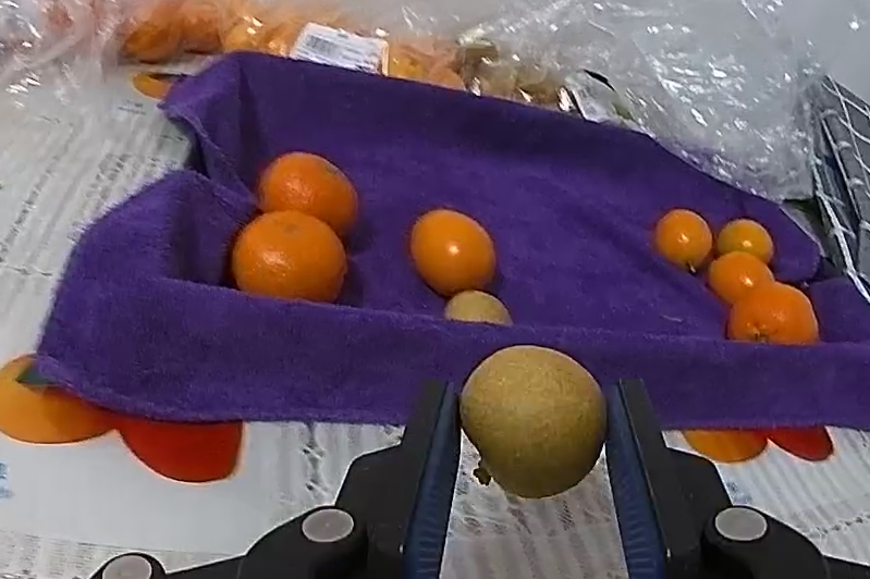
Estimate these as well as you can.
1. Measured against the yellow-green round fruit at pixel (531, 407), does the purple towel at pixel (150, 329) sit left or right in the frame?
left
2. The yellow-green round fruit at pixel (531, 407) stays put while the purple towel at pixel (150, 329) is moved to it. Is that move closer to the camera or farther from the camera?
closer
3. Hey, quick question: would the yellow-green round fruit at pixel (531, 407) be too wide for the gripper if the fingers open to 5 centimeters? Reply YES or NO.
NO
